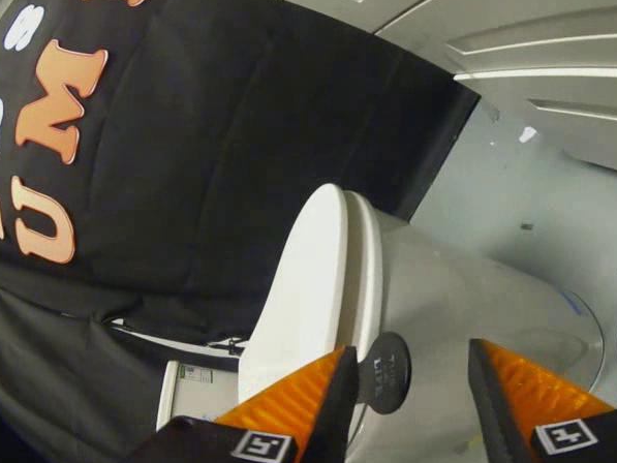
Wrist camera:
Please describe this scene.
A pale grey, cylindrical container with a white lid stands on a light grey floor, tilted in the view. Behind it hangs a black cloth with large orange and white letters, and there are pale panels at the upper right. Two orange and black gripper fingers with printed markers reach in from the bottom.
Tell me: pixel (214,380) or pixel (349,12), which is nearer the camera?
pixel (349,12)
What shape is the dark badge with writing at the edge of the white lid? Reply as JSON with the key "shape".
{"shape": "oval"}
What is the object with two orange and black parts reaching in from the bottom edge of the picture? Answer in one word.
Gripper
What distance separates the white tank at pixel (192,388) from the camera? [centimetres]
55.7
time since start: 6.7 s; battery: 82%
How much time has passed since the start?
6.7 seconds have passed since the start.
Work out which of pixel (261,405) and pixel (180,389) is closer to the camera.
pixel (261,405)
